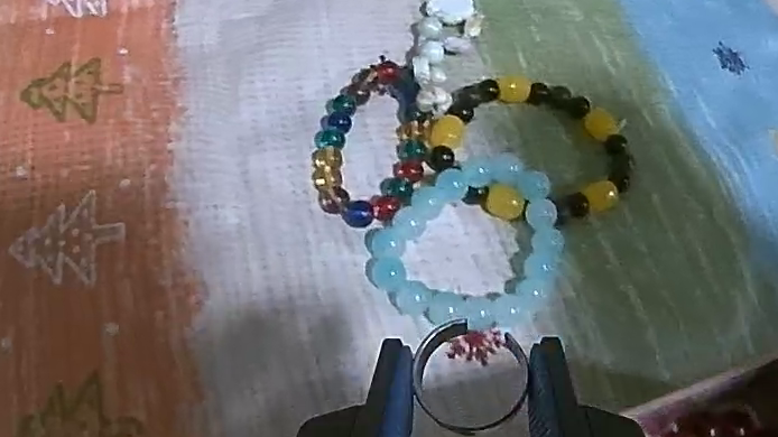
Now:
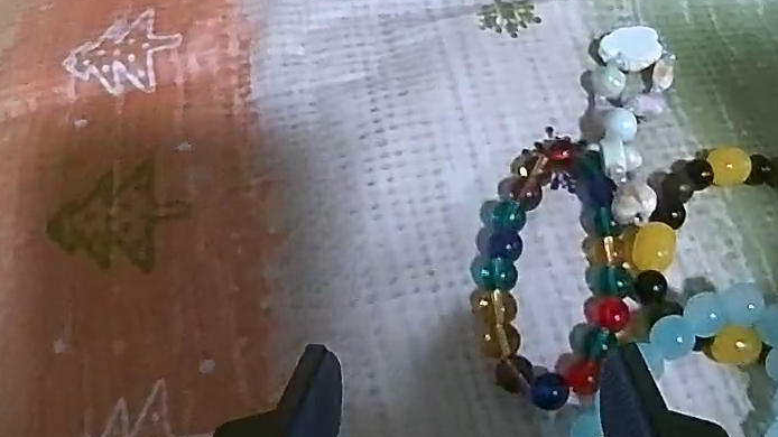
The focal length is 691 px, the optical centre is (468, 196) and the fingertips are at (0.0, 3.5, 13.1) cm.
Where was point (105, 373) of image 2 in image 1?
[53, 189]
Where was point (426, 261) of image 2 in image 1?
[283, 132]
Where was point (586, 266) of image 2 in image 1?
[397, 142]
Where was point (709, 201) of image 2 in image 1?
[496, 111]
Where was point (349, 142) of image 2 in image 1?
[238, 56]
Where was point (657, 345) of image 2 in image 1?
[439, 189]
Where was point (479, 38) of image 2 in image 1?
out of view
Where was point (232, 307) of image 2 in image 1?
[146, 148]
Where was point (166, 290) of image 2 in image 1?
[102, 136]
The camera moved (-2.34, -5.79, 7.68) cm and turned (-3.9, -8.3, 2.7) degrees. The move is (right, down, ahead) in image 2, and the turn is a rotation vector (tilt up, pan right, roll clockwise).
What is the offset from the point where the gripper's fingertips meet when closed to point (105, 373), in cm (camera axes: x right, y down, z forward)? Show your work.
In image 1: (53, 189)
Lens distortion: too large to triangulate
Depth ≈ 15.8 cm
Right of the camera ≈ -9.5 cm
Down from the camera ≈ 4.6 cm
Offset = (right, down, depth) − fingertips = (-9.5, 4.6, 15.8) − (0.0, 3.5, 13.1) = (-9.5, 1.1, 2.7) cm
Between the fingers? no
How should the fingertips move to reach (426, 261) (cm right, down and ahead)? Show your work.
In image 1: (283, 132)
Lens distortion: small
Without the rotation = (283, 132) rotated by (3.9, 8.3, -2.7) degrees = (382, 93)
Parallax in y = 93 − 261 = -168 px
Pixels from centre = 93 − 196 = -103 px
Depth = (focal length × move down − pixels from centre × move ahead) ÷ parallax = (691 × (-5.79) − (-103) × 7.68) ÷ (-168) = (-4000.89 − (-791.04)) ÷ (-168) = -3209.85 ÷ (-168) = 19.1 cm
Right of the camera = (x − centre x) × depth ÷ focal length = (426 − 468) × 19.1 ÷ 691 = -1.2 cm
Down from the camera = (y − centre y) × depth ÷ focal length = (261 − 196) × 19.1 ÷ 691 = 1.8 cm
Offset = (right, down, depth) − fingertips = (-1.2, 1.8, 19.1) − (0.0, 3.5, 13.1) = (-1.2, -1.7, 6.0) cm
Between the fingers? no
